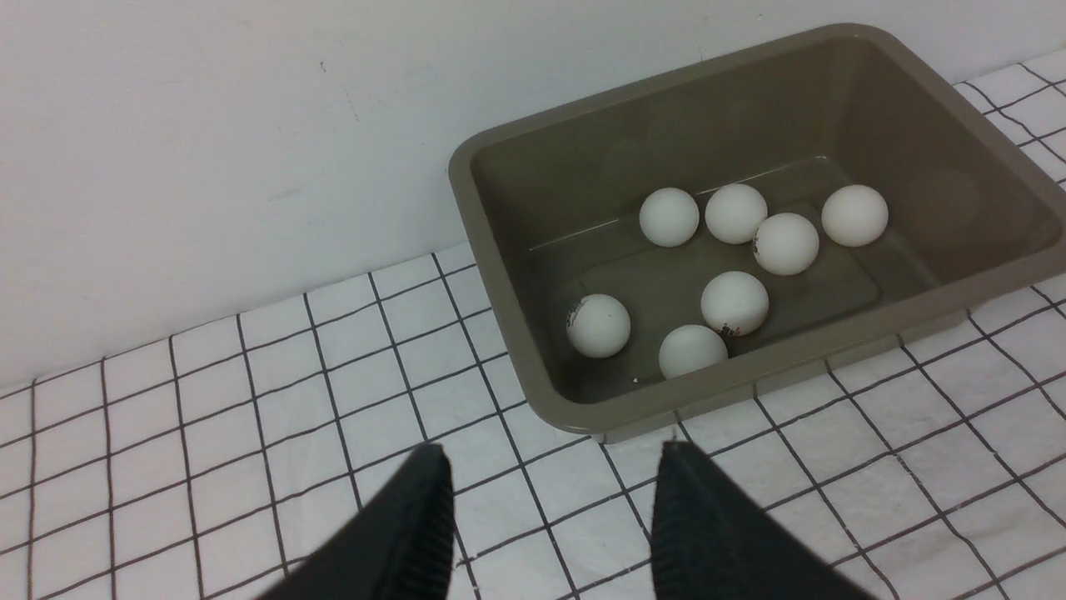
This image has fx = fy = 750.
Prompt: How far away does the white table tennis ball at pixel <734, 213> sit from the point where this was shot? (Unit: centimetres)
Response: 49.0 centimetres

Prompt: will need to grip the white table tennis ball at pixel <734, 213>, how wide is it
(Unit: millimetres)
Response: 36 millimetres

